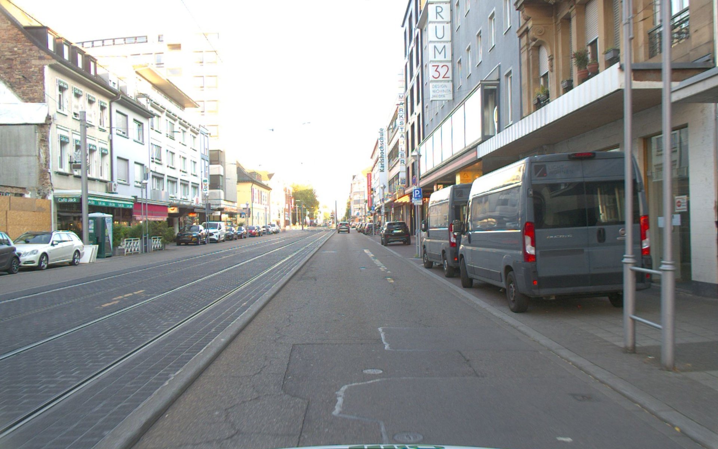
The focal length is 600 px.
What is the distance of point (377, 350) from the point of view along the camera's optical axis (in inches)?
289

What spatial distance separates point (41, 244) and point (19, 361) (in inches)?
779

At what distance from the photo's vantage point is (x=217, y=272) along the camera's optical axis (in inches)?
726

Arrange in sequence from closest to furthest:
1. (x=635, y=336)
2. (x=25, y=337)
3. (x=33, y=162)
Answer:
1. (x=635, y=336)
2. (x=25, y=337)
3. (x=33, y=162)

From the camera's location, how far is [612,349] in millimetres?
7138

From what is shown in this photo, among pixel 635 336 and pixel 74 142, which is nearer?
pixel 635 336

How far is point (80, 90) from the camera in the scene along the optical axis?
123 ft

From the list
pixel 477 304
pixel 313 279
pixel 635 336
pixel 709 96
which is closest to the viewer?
pixel 635 336

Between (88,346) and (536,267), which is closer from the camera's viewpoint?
(88,346)

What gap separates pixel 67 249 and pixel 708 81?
24782 millimetres

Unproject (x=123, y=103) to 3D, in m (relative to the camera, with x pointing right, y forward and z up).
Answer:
(-17.96, 44.84, 8.28)

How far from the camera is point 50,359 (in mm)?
6577

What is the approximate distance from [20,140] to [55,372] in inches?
1271

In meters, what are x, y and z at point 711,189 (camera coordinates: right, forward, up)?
(6.26, 10.92, 0.54)

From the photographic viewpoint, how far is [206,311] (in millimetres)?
10097

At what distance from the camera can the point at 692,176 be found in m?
11.4

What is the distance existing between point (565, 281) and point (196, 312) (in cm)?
601

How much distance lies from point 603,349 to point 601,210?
2982mm

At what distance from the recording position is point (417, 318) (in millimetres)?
9615

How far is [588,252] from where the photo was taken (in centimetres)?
943

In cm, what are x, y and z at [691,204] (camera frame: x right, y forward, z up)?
(634, 1173, 30)

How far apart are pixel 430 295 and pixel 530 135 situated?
625 centimetres

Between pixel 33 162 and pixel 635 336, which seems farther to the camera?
pixel 33 162
